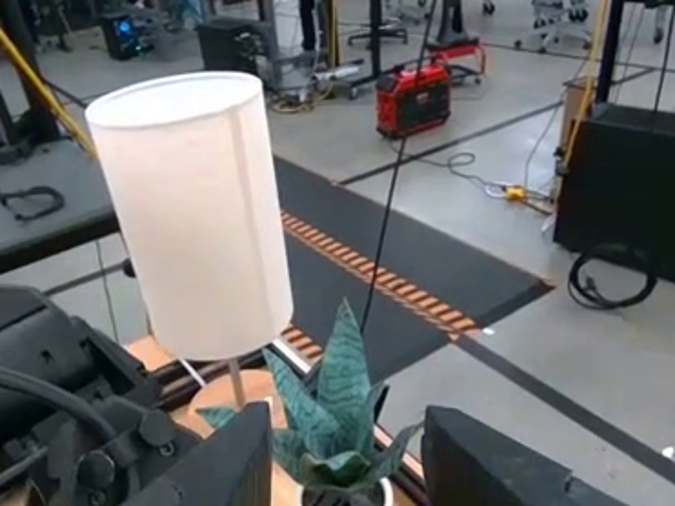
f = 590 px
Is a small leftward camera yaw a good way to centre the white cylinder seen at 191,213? yes
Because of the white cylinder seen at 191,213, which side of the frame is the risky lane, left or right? left
